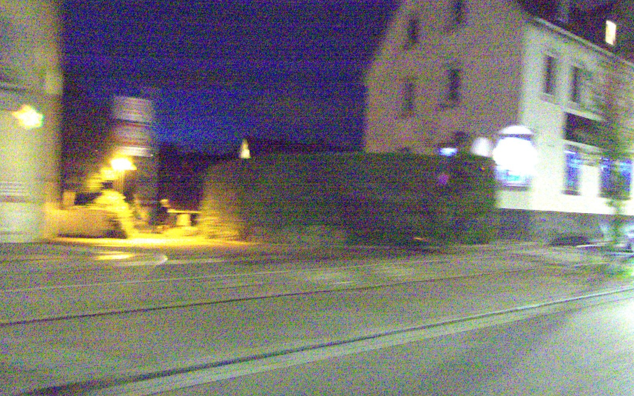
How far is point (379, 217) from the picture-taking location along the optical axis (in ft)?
37.9

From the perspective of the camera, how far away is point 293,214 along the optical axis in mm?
12834

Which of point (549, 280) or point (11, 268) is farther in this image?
point (549, 280)

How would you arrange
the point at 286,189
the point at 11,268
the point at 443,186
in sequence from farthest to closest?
the point at 286,189
the point at 443,186
the point at 11,268

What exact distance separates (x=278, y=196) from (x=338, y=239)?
2478mm

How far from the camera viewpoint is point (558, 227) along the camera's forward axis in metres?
15.1

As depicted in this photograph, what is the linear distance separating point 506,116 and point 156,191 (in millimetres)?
65054

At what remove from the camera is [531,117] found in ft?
46.6

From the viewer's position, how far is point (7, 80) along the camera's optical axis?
29.9ft

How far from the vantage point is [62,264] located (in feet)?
23.2

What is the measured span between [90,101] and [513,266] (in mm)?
21988

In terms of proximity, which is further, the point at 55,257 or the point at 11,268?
the point at 55,257

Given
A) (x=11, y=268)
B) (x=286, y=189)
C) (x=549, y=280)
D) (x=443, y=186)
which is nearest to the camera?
(x=11, y=268)

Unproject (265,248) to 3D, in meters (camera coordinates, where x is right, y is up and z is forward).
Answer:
(-1.29, -1.24, 10.20)

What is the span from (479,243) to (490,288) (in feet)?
20.4

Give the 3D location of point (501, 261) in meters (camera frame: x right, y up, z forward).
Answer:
(4.37, -1.44, 9.37)

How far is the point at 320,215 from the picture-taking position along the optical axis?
40.6 feet

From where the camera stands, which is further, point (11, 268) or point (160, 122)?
point (160, 122)

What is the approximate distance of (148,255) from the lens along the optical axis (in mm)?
8320

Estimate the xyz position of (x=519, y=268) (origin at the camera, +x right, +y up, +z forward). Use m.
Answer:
(4.50, -1.50, 8.75)

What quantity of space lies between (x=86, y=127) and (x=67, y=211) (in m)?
5.08

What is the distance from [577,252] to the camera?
11.5 meters

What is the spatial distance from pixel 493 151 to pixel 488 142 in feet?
1.18
